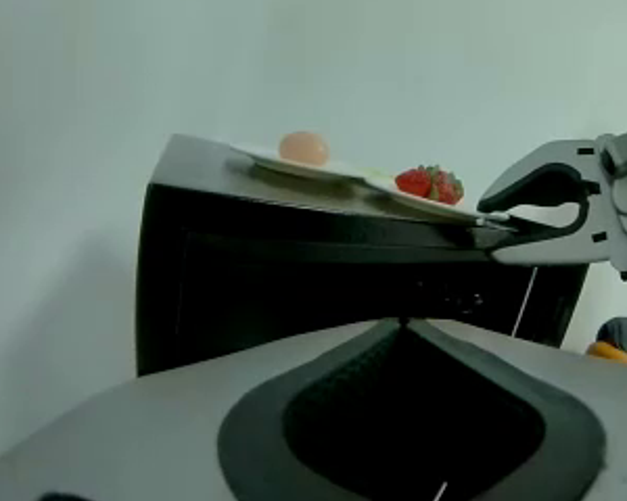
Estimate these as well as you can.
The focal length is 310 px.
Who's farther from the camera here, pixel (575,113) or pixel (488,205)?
pixel (575,113)

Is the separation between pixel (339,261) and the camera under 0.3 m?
yes

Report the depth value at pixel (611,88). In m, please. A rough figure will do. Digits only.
0.73

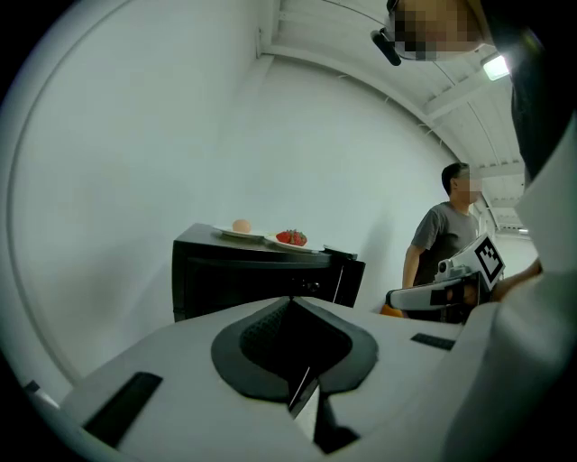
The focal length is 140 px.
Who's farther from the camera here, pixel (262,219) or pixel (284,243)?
pixel (262,219)

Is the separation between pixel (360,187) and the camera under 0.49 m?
no

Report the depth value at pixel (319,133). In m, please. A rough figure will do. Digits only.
0.94

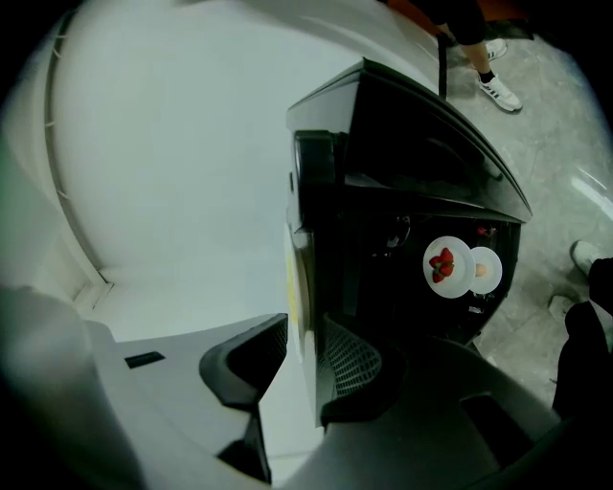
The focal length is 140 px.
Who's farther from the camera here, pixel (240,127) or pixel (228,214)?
pixel (228,214)

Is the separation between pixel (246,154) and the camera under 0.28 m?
no

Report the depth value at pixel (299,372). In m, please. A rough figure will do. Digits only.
0.50

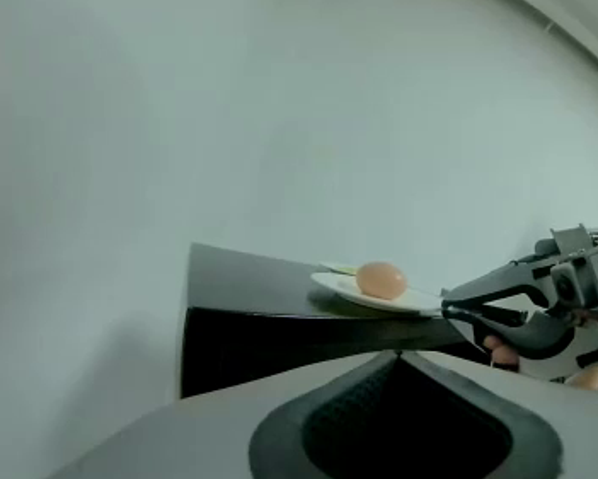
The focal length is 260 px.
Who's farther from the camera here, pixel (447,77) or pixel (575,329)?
pixel (447,77)

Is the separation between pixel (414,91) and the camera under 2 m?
yes

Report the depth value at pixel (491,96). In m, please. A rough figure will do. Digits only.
0.86

